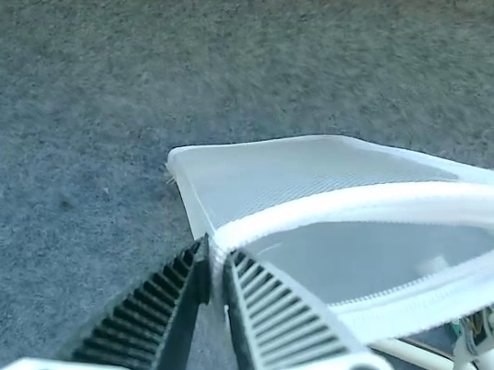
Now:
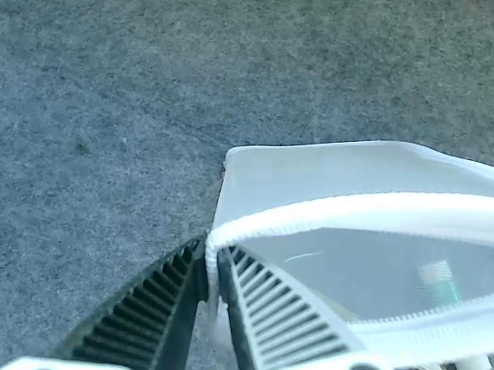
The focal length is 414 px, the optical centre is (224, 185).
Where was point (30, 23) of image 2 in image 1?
[7, 97]
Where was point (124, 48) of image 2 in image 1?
[97, 105]
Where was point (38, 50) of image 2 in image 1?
[15, 120]
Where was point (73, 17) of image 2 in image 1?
[46, 85]
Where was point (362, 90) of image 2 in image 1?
[328, 105]
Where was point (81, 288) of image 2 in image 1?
hidden
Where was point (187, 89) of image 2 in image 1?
[160, 132]
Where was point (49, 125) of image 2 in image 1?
[32, 188]
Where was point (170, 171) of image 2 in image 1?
[154, 212]
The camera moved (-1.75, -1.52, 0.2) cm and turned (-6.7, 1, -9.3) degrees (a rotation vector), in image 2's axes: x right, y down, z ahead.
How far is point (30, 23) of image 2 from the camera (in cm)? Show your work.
In image 1: (7, 97)
Lens distortion: small
Without the rotation = (7, 97) rotated by (6.7, -1, 9.3) degrees = (11, 7)
Disparity in x = 11 - 30 = -19 px
Pixels from centre = 11 - 224 = -213 px
Depth = (focal length * move right - pixels from centre * move ahead) / disparity = (414 * (-1.75) - (-213) * 0.2) / (-19) = (-724.5 - (-42.6)) / (-19) = -681.9 / (-19) = 35.9 cm
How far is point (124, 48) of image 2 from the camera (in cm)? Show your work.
In image 1: (97, 105)
Lens distortion: small
Without the rotation = (97, 105) rotated by (6.7, -1, 9.3) degrees = (104, 32)
Disparity in x = 104 - 124 = -20 px
Pixels from centre = 104 - 224 = -120 px
Depth = (focal length * move right - pixels from centre * move ahead) / disparity = (414 * (-1.75) - (-120) * 0.2) / (-20) = (-724.5 - (-24)) / (-20) = -700.5 / (-20) = 35.0 cm
